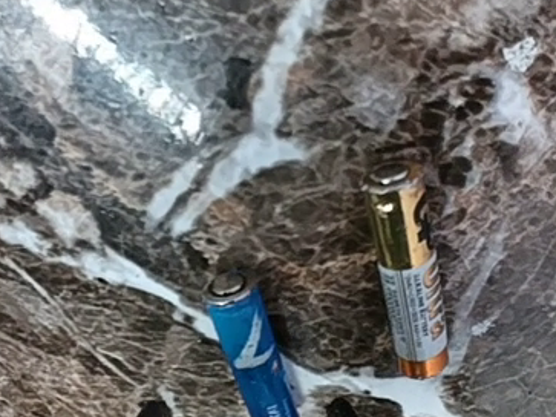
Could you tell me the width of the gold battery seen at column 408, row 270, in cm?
Around 1.0 centimetres across.
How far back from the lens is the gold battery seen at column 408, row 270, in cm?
Roughly 8.1 centimetres.
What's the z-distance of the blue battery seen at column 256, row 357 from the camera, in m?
It's 0.095 metres away.
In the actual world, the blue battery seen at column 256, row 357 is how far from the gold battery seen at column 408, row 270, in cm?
About 3.4 centimetres, straight-line.
